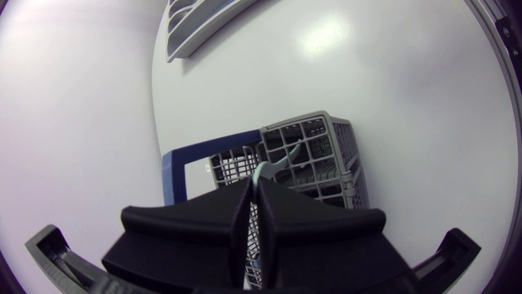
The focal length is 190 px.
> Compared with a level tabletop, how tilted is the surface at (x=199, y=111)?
approximately 0 degrees
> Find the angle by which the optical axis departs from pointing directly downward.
approximately 37 degrees
